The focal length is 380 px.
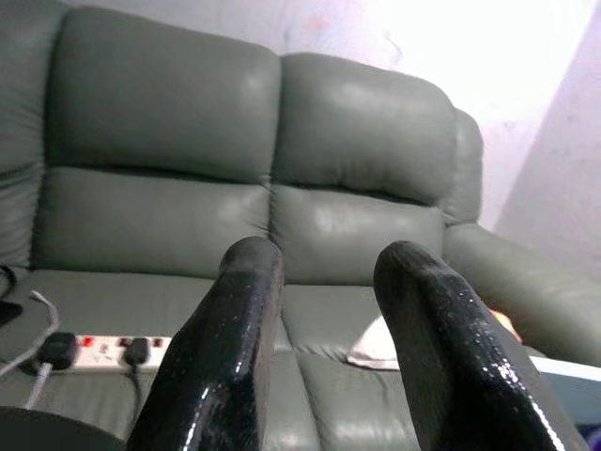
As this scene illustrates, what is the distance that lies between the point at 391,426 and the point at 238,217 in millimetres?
550

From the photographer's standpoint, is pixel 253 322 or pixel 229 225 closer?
pixel 253 322

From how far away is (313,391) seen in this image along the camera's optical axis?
24.77 inches

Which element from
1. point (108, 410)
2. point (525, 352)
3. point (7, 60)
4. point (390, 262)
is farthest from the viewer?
point (7, 60)

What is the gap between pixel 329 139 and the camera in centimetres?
94.2

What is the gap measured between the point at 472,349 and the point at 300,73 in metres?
0.973

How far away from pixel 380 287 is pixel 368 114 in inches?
36.26

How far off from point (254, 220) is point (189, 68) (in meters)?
0.378

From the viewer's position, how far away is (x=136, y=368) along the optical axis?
0.589 meters

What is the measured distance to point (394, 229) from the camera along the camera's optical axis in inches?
40.68

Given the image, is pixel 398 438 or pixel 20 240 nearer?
pixel 398 438

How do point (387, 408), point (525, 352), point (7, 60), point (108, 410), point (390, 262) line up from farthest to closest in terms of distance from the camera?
point (7, 60) > point (387, 408) > point (108, 410) > point (390, 262) > point (525, 352)

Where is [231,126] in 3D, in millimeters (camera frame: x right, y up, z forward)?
(-170, 232, 881)

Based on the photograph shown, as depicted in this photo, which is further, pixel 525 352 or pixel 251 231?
pixel 251 231

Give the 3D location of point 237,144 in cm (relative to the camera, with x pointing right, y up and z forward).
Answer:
(-15.9, 19.3, 89.3)

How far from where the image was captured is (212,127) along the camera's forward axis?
2.849 feet

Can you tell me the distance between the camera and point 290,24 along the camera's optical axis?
110.5 cm

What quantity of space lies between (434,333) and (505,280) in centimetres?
101.0

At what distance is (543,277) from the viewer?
0.926 m

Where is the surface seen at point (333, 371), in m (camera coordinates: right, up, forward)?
(0.052, -0.258, 0.681)

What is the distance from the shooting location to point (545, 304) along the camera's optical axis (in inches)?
34.28

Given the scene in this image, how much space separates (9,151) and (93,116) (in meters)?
0.190

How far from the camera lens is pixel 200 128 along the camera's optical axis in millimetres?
862
